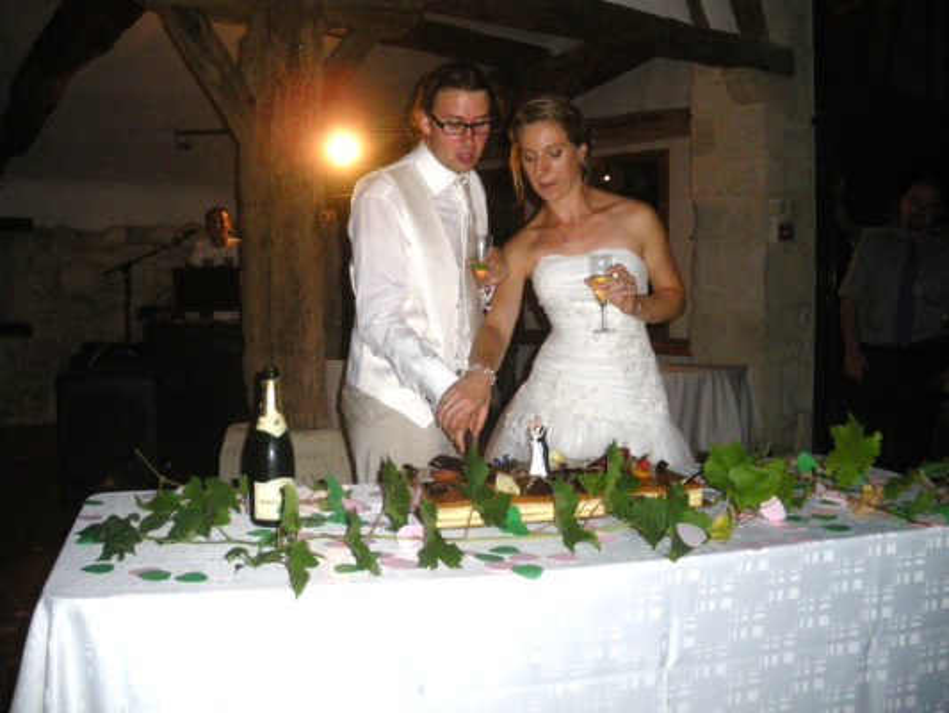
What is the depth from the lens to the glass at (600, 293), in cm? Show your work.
Edges: (600, 252), (600, 333)
Actual size across the view: about 18.6 cm
Size in the image = 333 - 252 = 81 px
Focal length: about 990 px
Distance = focal length * actual size / size in the image = 990 * 18.6 / 81 = 227.3 cm
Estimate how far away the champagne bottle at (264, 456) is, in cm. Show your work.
Edges: (268, 367), (267, 526)
Actual size across the view: about 31.5 cm
Size in the image = sqrt((268 - 267)^2 + (526 - 367)^2) = 159 px
Distance = focal length * actual size / size in the image = 990 * 31.5 / 159 = 196.1 cm
